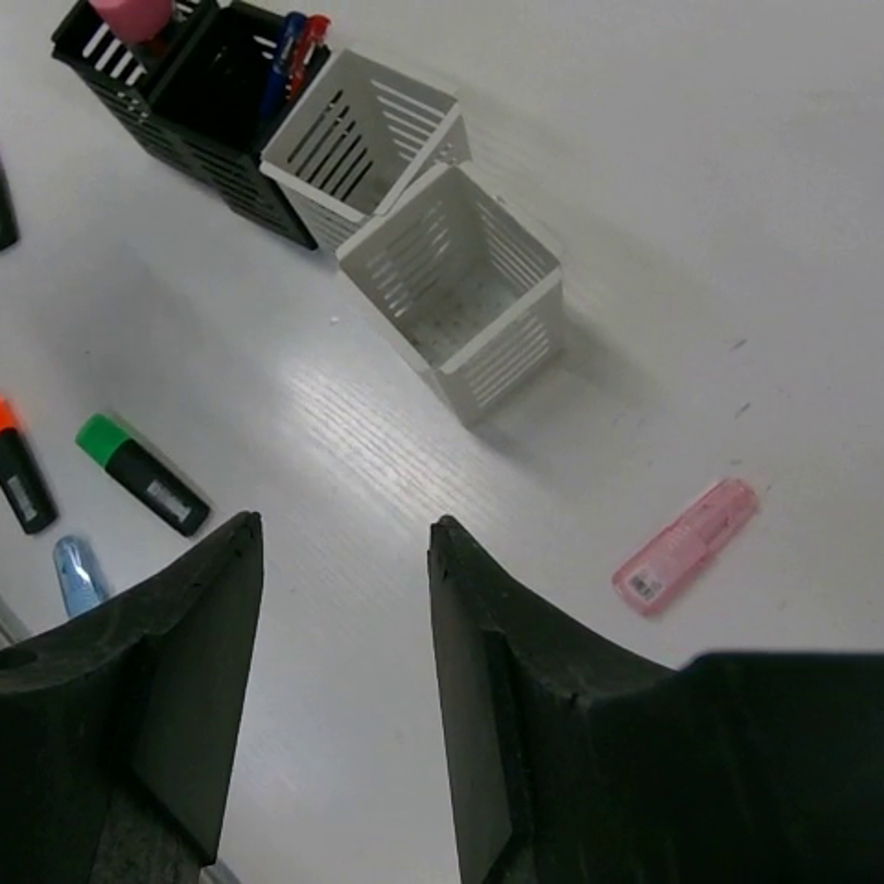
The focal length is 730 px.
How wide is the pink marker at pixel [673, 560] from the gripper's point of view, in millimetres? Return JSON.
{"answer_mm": 26}
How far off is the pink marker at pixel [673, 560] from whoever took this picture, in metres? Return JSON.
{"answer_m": 0.362}
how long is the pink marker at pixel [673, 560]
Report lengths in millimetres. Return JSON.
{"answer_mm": 85}
